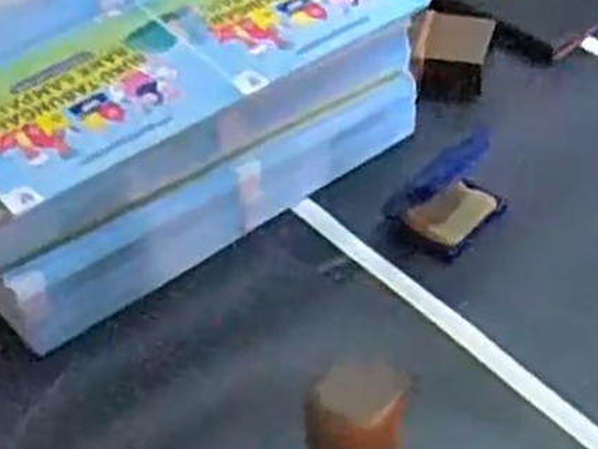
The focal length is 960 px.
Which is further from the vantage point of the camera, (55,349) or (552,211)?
(552,211)

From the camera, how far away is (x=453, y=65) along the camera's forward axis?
740mm

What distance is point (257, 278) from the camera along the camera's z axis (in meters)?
0.615

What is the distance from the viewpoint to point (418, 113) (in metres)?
0.725

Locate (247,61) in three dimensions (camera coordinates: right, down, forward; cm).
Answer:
(-3.2, -10.0, 60.6)

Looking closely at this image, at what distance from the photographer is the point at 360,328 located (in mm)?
567

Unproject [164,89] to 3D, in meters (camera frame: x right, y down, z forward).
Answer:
(-0.081, -0.080, 0.584)

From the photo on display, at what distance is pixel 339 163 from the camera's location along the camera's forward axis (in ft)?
2.251

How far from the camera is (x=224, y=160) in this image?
611 millimetres

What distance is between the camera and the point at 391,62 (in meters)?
0.676

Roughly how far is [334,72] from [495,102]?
0.152 m

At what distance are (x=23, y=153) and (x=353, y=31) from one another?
0.232 m

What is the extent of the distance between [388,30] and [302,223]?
140 millimetres

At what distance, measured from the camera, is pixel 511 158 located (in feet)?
2.246

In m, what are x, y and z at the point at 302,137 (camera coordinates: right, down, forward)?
(0.002, -0.057, 0.653)

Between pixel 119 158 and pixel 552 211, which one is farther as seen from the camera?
pixel 552 211

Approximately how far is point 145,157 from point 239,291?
106 millimetres

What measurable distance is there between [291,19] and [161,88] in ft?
0.353

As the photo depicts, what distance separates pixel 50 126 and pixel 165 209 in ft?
0.269

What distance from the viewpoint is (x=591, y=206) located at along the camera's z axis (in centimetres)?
65.6
